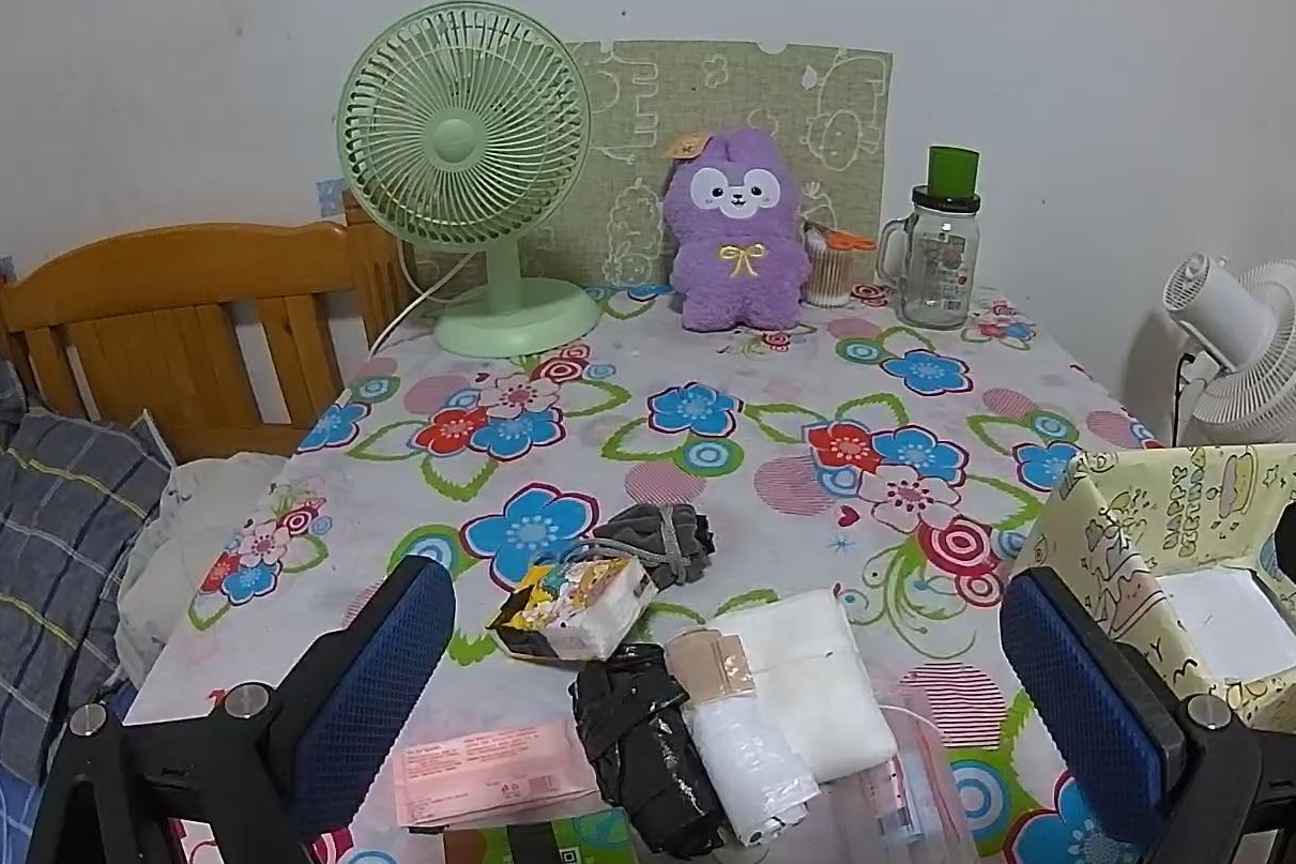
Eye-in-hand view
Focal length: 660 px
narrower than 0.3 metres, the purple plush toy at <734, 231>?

yes

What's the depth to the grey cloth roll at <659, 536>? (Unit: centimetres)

Close to 33.4 centimetres.

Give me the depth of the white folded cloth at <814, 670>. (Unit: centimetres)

Approximately 25.1 centimetres.

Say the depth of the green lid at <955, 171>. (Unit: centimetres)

Maybe 60.2 centimetres.

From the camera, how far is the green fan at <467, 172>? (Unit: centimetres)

The depth is 47.6 centimetres.

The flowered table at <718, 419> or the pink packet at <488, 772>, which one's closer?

The pink packet is nearer.

